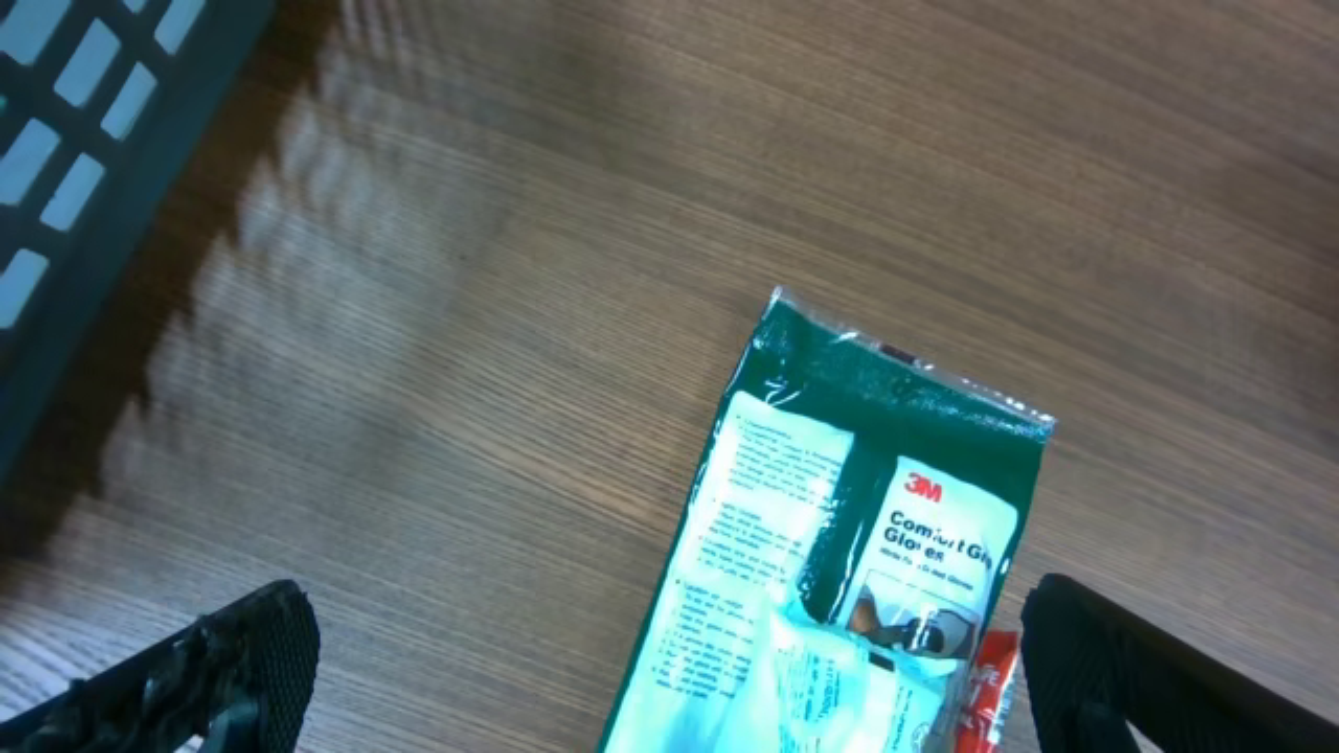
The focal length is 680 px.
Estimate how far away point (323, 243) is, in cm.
28.4
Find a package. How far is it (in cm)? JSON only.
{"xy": [863, 492], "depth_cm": 26.9}
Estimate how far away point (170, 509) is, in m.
0.260
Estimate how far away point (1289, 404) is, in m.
0.309
